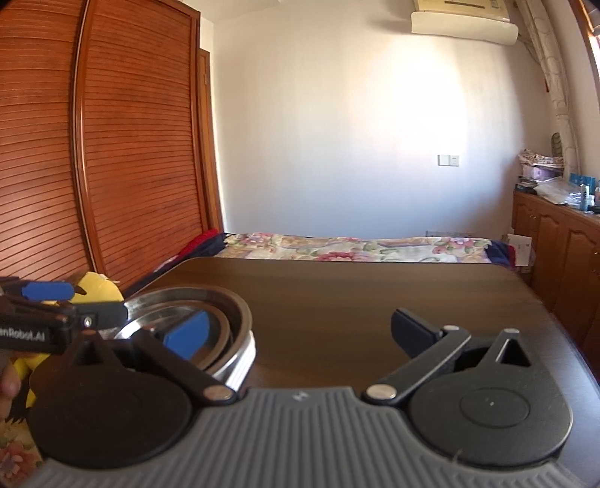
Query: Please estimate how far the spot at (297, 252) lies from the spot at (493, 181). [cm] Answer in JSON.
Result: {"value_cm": 159.1}
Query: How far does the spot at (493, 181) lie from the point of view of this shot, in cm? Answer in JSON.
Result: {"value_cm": 169.8}
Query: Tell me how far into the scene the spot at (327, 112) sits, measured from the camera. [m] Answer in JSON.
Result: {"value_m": 1.937}
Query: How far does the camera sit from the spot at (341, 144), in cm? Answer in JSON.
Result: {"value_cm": 198.1}
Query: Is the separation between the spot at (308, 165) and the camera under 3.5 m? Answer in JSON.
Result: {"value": true}
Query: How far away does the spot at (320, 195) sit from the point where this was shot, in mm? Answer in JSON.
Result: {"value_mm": 2146}
